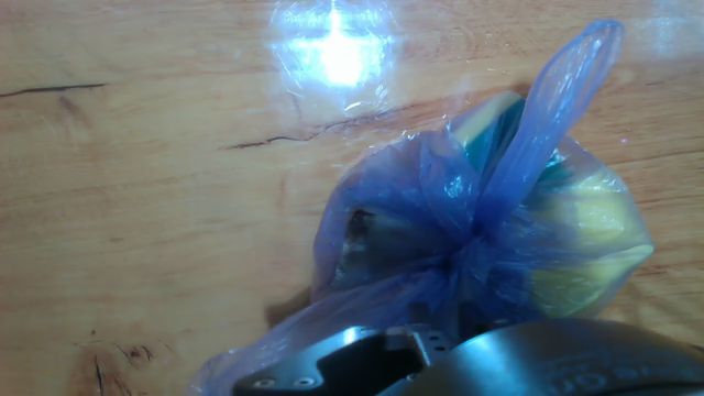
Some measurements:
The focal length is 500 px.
Prompt: What depth would a depth sensor at the camera report for the spot at (589, 75)? No need to be exact.
Response: 26 centimetres

Prompt: Depth-wise, which is further back, the spot at (684, 94) or the spot at (561, 72)?
Response: the spot at (684, 94)

Prompt: For this image, determine the depth of the spot at (17, 327). No need to be exact.
Response: 43 centimetres

Prompt: Estimate the real-world distance between the spot at (314, 41) and the spot at (684, 94). No need to be exact.
Response: 31 centimetres

Prompt: Find the depth of the spot at (338, 62). No need to be exact.
Response: 40 centimetres

Prompt: Tell me the distance between the camera and the spot at (314, 41). No need to be exact.
Response: 40 centimetres

